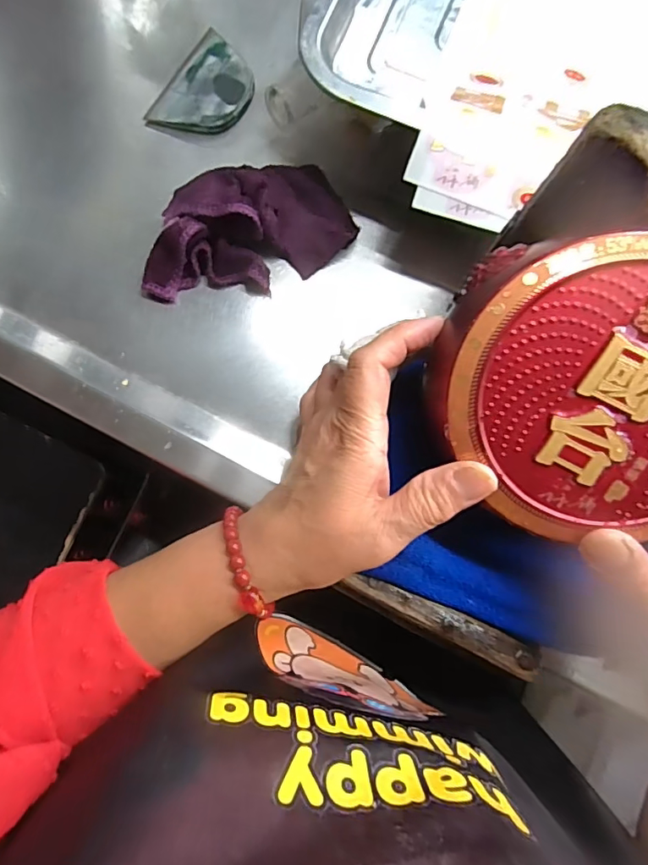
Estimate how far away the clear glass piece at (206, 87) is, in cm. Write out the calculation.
Edges: (217, 32), (147, 125)
True span ~ 8.5 cm
Apparent span = sqrt((217 - 147)**2 + (125 - 32)**2) = 116 px
Focal length ~ 480 px
Depth = focal length * true span / apparent span = 480 * 8.5 / 116 = 35.2 cm
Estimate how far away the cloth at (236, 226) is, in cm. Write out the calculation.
Edges: (150, 250), (358, 232)
True span ~ 13.8 cm
Apparent span = sqrt((358 - 150)**2 + (250 - 232)**2) = 209 px
Depth = focal length * true span / apparent span = 480 * 13.8 / 209 = 31.7 cm
